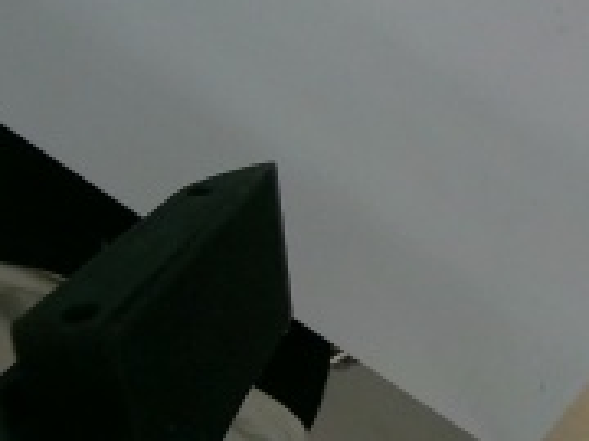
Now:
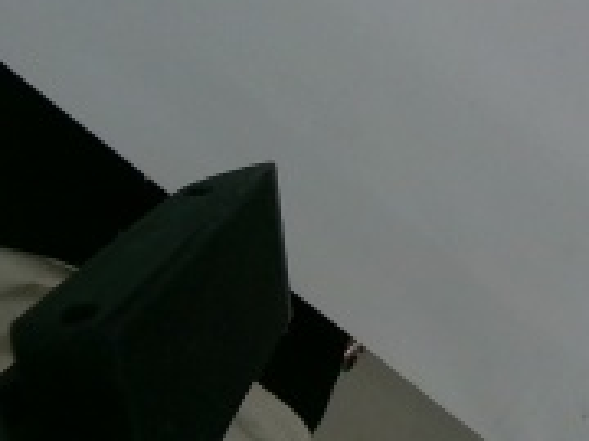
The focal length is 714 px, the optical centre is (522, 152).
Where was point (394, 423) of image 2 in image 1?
[410, 410]
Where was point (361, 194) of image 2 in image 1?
[299, 183]
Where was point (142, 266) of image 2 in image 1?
on the gripper
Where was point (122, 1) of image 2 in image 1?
[47, 11]
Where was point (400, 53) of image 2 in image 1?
[323, 39]
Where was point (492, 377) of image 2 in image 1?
[447, 355]
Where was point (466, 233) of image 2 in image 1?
[406, 214]
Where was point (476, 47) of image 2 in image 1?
[396, 25]
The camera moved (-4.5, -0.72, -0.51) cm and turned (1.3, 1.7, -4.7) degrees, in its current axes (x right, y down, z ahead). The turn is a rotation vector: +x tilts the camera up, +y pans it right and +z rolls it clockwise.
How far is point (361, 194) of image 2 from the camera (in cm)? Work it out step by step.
In image 1: (299, 183)
Lens distortion: small
Corrected for the turn = (299, 183) rotated by (-1.3, -1.7, 4.7) degrees = (273, 180)
Parallax in x = 273 - 361 = -88 px
Pixels from centre = 273 - 522 = -249 px
Depth = (focal length * move right - pixels from centre * move ahead) / parallax = (714 * (-4.5) - (-249) * (-0.51)) / (-88) = (-3213 - 126.99) / (-88) = -3339.99 / (-88) = 38.0 cm
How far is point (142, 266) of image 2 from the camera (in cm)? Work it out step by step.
In image 1: it moves with the camera, so can't triangulate
Estimated depth ≈ 7.0 cm
